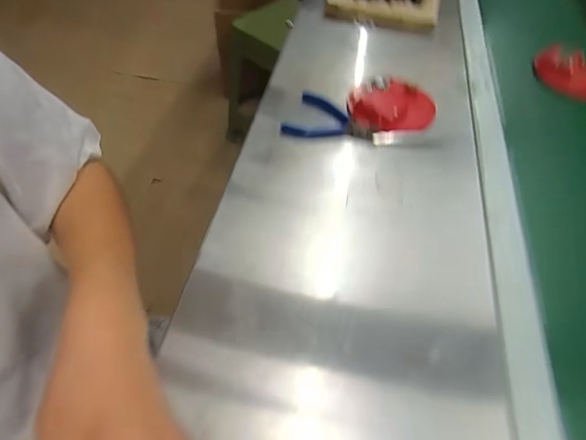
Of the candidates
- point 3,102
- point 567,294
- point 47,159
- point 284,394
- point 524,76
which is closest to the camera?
point 3,102

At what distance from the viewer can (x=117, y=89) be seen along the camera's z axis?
1.590 meters

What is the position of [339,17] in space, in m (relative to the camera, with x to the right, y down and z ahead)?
(0.085, -0.365, 0.656)

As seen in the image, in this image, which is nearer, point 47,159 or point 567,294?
point 47,159

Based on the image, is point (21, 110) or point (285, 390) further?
point (285, 390)

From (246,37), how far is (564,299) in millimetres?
1113

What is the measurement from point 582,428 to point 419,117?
33.31 inches

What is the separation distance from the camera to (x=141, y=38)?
1713mm

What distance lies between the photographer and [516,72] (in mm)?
1267

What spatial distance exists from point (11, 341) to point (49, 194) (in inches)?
4.74

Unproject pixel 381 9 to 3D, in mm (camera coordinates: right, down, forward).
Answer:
(153, -365, 631)

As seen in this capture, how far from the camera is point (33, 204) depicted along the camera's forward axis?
281 millimetres

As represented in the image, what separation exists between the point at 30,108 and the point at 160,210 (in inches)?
42.31

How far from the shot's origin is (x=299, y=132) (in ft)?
1.581

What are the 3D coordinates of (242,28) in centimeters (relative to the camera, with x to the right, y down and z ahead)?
(-14.8, -55.8, 106.3)

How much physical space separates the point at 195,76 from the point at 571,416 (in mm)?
1691

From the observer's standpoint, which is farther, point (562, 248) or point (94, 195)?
point (562, 248)

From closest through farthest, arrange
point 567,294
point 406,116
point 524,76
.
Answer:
point 406,116 → point 567,294 → point 524,76

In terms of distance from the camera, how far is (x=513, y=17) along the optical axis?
1.165 metres

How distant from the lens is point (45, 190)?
288mm

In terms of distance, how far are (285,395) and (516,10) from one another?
5.356 feet

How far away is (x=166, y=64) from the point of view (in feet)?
5.354

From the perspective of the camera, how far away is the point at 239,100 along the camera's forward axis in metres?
1.477
